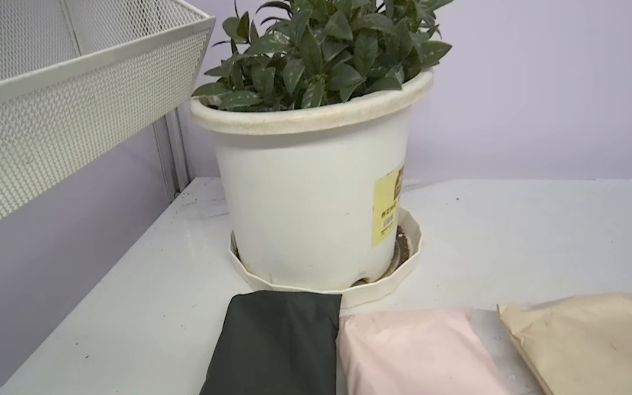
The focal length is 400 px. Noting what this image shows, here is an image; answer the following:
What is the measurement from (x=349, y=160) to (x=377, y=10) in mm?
82

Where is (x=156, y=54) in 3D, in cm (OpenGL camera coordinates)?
(-10.0, 8.3, -24.3)

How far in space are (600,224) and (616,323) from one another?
6.91 inches

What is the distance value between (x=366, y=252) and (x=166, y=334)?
159mm

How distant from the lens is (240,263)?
0.326 metres

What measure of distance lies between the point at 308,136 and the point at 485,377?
154 millimetres

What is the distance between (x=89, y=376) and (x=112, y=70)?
19.2cm

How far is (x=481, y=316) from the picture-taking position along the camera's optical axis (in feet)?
0.969

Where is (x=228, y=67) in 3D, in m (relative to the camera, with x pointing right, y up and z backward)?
(-0.064, 0.085, -0.286)

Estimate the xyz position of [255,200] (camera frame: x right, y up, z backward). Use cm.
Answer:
(-4.3, -0.3, -27.1)

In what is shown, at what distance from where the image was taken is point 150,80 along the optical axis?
249 millimetres

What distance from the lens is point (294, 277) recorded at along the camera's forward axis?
29.0cm

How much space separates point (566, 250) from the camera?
1.188ft

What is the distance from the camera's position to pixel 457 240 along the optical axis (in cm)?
38.2

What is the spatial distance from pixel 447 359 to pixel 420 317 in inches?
1.15

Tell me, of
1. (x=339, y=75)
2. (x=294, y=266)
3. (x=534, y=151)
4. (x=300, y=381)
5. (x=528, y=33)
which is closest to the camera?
(x=300, y=381)

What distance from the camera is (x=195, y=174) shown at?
561 millimetres

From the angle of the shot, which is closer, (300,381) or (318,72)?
(300,381)

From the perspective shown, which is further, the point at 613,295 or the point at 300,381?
the point at 613,295

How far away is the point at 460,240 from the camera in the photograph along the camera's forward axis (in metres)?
0.381

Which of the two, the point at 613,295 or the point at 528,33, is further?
the point at 528,33

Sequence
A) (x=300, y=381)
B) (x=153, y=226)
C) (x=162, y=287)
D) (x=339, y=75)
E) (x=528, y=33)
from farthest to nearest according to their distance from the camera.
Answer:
1. (x=528, y=33)
2. (x=153, y=226)
3. (x=162, y=287)
4. (x=339, y=75)
5. (x=300, y=381)

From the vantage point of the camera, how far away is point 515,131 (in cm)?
49.2
